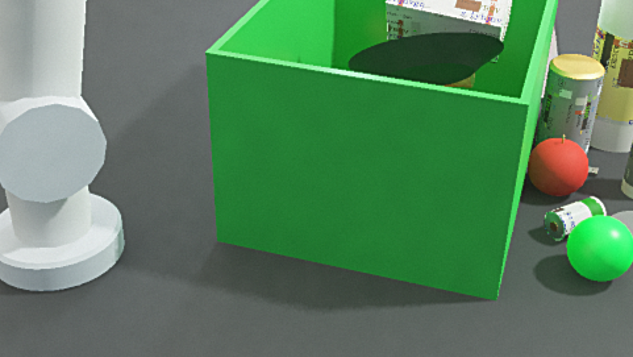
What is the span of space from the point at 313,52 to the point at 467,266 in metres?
0.399

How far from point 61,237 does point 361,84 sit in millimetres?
333

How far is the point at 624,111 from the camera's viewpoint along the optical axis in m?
1.053

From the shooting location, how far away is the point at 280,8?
953mm

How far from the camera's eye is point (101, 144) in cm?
80.1

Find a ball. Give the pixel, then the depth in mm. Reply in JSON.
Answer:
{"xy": [600, 248], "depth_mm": 830}

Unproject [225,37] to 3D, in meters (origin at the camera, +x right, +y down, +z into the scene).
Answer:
(-0.088, -0.136, 0.829)

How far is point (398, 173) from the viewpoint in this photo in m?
0.802

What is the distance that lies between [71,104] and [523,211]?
50.8 centimetres

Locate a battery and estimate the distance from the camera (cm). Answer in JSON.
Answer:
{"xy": [570, 216], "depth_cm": 91.3}

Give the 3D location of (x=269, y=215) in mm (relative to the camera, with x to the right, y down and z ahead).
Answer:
(-48, 38, 879)

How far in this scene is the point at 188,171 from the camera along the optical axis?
1034 mm

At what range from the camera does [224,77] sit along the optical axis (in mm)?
808

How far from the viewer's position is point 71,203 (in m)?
0.839

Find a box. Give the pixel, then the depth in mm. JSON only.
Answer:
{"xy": [446, 1], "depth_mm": 932}

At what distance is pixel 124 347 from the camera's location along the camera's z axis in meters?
0.787
